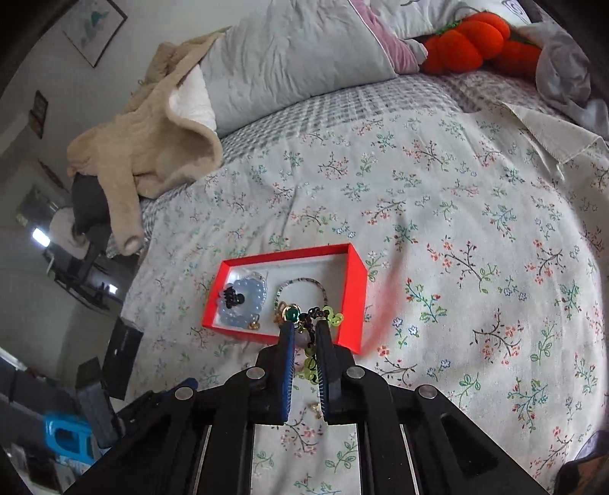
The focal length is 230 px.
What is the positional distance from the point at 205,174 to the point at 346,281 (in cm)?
48.1

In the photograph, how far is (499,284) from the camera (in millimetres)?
175

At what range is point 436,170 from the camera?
289 mm

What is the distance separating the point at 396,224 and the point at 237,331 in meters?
0.22

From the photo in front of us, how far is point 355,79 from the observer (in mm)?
470

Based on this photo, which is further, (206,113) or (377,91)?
(206,113)

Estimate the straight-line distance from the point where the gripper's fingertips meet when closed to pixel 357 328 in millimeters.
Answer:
95

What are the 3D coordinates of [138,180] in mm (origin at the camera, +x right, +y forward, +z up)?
(-763, 816, 401)

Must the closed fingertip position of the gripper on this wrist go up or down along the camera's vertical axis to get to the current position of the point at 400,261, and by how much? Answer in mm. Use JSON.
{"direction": "up", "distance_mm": 43}

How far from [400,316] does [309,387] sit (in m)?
0.11

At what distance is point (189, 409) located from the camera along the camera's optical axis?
59mm

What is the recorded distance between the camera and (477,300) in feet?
0.60

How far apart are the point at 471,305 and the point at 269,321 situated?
0.21 metres

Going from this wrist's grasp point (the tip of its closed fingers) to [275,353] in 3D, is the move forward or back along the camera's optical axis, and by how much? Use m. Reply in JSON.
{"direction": "back", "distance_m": 0.037}

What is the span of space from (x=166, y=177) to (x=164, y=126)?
0.23 meters

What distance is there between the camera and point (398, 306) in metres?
0.22

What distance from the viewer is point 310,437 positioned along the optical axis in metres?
0.19

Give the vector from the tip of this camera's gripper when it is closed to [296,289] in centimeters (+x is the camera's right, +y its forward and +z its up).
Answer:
(-1.1, 11.3, 1.4)

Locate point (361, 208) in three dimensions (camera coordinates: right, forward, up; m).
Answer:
(0.075, 0.303, 0.081)

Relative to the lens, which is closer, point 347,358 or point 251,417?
point 251,417

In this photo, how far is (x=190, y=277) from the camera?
1.339 ft

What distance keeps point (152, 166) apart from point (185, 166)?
1.264 ft

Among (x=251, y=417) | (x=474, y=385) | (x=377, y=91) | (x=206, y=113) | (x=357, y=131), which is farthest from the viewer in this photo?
(x=206, y=113)

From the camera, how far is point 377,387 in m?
0.07

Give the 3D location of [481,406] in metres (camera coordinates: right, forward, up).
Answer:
(0.152, 0.134, -0.120)

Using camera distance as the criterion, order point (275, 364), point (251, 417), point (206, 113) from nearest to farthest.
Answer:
point (251, 417) → point (275, 364) → point (206, 113)

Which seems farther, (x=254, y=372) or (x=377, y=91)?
(x=377, y=91)
